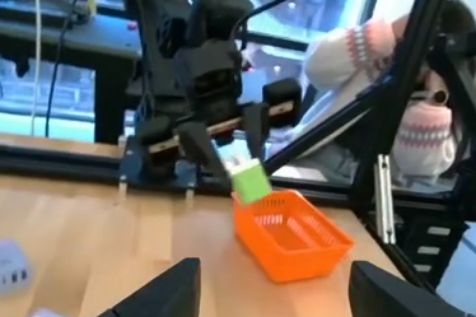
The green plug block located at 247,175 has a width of 4 cm.
